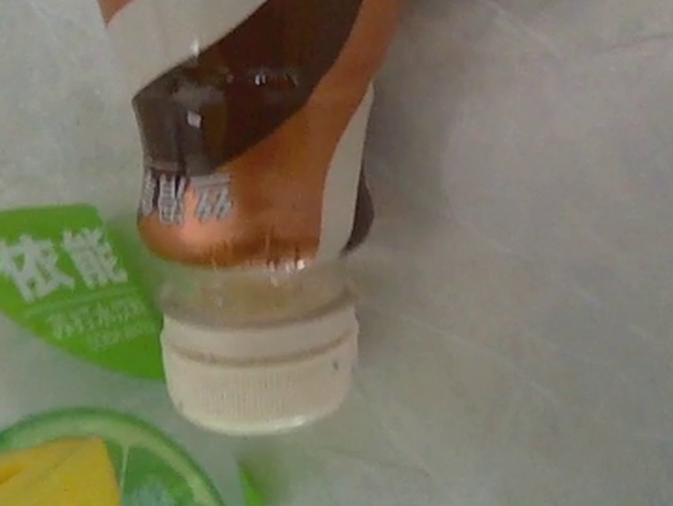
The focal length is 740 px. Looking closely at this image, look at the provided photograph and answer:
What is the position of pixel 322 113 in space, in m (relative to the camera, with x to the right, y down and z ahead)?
(-0.002, -0.020, 0.106)

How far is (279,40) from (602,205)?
59 mm

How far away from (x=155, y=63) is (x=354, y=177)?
0.111 feet

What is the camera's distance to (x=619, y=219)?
0.385 feet

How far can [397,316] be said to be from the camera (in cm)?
13.7

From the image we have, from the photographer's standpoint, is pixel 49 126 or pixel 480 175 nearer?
pixel 480 175

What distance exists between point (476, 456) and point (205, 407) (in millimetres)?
49

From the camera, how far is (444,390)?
135mm

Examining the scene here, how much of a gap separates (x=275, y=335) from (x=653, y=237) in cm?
6.2

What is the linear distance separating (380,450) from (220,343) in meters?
0.043

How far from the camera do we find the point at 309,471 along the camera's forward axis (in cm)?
14.9

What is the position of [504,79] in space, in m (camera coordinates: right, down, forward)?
(0.029, -0.030, 0.123)

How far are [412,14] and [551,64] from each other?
27mm

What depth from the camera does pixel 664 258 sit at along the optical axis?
0.377 ft

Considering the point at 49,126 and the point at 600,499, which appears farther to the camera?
the point at 49,126

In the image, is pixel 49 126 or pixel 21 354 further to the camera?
pixel 49 126

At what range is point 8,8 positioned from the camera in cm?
17.0

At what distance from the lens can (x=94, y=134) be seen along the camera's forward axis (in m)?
0.164

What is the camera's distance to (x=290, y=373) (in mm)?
119

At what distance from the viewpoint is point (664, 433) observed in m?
0.118

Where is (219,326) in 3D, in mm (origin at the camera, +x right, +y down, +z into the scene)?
(-17, 11, 117)
